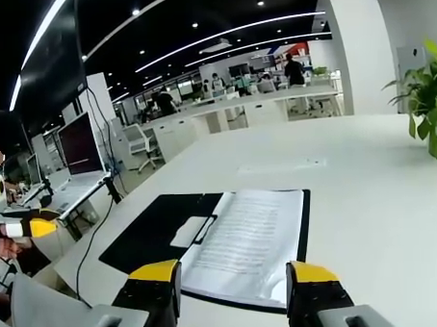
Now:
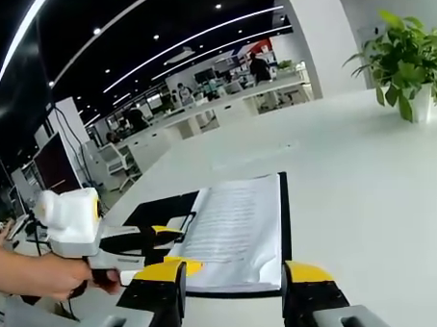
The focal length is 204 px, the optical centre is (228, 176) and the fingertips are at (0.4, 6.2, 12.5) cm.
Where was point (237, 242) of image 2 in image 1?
[254, 255]
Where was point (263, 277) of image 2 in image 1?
[275, 294]
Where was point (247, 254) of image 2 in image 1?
[263, 269]
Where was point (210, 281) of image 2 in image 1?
[223, 289]
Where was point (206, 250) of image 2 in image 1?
[223, 257]
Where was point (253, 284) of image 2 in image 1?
[264, 299]
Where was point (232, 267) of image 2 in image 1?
[246, 279]
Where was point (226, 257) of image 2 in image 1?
[242, 268]
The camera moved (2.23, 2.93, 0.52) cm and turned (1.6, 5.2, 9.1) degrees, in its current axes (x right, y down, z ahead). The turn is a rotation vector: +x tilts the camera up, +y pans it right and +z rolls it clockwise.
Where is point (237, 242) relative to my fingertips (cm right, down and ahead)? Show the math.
Match in image 1: (254, 255)
Lens distortion: too large to triangulate
Depth: about 32.7 cm
Right of the camera: about 1.4 cm
Down from the camera: about 11.1 cm
Offset = (right, down, depth) - fingertips = (1.4, 11.1, 32.7) - (0.4, 6.2, 12.5) = (1.0, 4.9, 20.2) cm
Between the fingers? no
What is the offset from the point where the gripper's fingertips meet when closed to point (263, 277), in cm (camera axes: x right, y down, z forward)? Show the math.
Match in image 1: (275, 294)
Lens distortion: too large to triangulate
Depth: about 24.4 cm
Right of the camera: about 4.6 cm
Down from the camera: about 13.4 cm
Offset = (right, down, depth) - fingertips = (4.6, 13.4, 24.4) - (0.4, 6.2, 12.5) = (4.2, 7.2, 11.9) cm
Between the fingers? no
